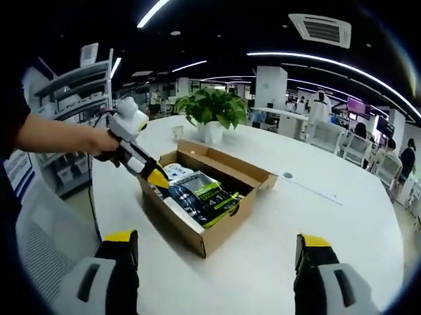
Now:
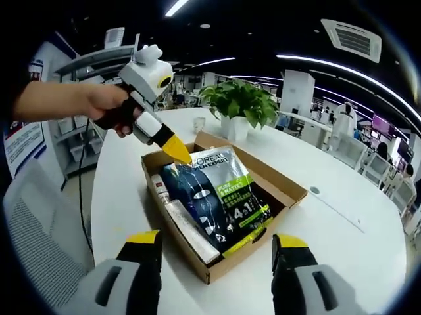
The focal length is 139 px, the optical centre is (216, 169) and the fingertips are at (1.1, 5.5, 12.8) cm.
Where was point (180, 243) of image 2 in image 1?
[176, 224]
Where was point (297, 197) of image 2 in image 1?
[263, 179]
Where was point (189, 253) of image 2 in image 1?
[185, 230]
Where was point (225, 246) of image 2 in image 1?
[205, 221]
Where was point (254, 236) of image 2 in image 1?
[229, 212]
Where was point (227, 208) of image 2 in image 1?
[203, 201]
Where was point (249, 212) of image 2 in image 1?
[221, 200]
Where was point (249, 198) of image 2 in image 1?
[220, 193]
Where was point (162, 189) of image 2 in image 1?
[157, 192]
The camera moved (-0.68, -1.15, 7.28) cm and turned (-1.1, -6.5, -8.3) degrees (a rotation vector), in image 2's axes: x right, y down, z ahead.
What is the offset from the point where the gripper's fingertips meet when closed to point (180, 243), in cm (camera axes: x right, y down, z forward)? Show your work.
In image 1: (176, 224)
Lens distortion: too large to triangulate
Depth by eye ≈ 17.6 cm
Right of the camera ≈ -5.2 cm
Down from the camera ≈ 10.8 cm
Offset = (right, down, depth) − fingertips = (-5.2, 10.8, 17.6) − (1.1, 5.5, 12.8) = (-6.3, 5.3, 4.8) cm
Between the fingers? no
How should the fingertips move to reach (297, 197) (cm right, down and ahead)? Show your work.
In image 1: (263, 179)
Lens distortion: too large to triangulate
Depth by eye ≈ 30.8 cm
Right of the camera ≈ 20.9 cm
Down from the camera ≈ 7.2 cm
Offset = (right, down, depth) − fingertips = (20.9, 7.2, 30.8) − (1.1, 5.5, 12.8) = (19.8, 1.7, 18.0) cm
Between the fingers? no
